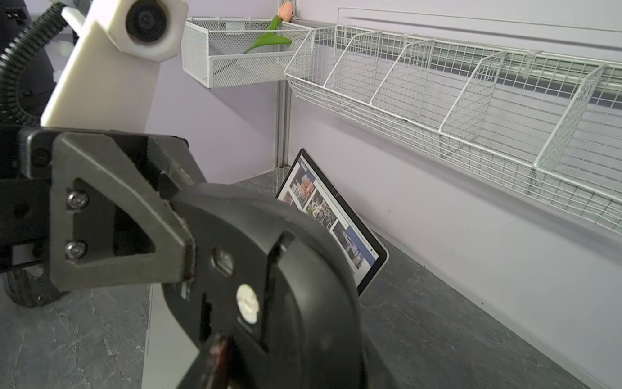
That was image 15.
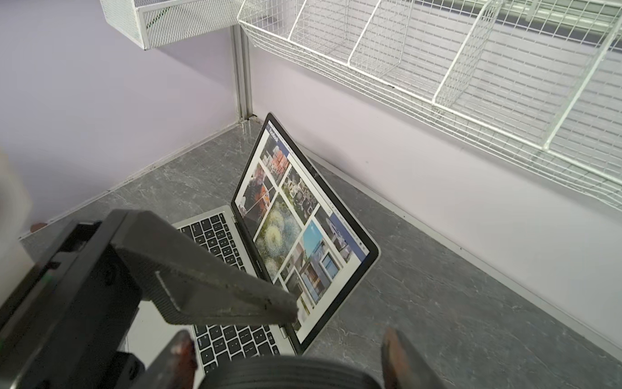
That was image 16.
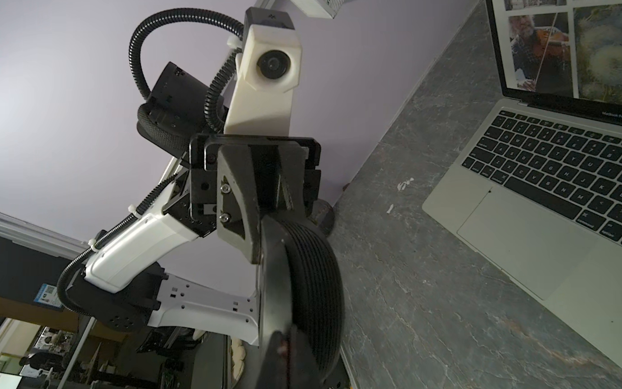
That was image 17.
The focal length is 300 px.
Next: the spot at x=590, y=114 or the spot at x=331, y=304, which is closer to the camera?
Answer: The spot at x=331, y=304 sits closer.
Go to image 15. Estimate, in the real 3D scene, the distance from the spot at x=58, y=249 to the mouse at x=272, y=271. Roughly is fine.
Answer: Close to 4 in.
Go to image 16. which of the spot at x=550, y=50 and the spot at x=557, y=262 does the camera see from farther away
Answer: The spot at x=557, y=262, by depth.
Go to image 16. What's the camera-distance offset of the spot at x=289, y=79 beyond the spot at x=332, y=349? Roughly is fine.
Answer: Looks like 10 in.
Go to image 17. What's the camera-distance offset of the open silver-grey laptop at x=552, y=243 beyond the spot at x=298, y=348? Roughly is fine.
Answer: Around 12 in deeper.
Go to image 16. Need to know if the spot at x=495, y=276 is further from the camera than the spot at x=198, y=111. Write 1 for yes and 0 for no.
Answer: 0
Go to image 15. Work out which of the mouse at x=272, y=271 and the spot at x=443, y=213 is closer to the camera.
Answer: The mouse at x=272, y=271 is closer to the camera.
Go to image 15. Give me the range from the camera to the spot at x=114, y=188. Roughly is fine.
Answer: About 4 in from the camera.
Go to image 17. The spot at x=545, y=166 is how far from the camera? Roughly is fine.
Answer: Depth: 17 in.
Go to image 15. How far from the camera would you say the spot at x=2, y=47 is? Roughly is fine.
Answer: Somewhere near 5 in.
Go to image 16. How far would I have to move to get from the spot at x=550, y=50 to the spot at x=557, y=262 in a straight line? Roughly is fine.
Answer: Looks like 12 in.
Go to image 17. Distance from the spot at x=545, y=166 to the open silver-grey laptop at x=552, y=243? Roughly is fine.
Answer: approx 4 in
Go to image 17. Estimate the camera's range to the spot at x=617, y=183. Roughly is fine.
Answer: Roughly 14 in.
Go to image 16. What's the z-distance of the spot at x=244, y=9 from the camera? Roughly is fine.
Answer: The camera is 21 in from the spot at x=244, y=9.
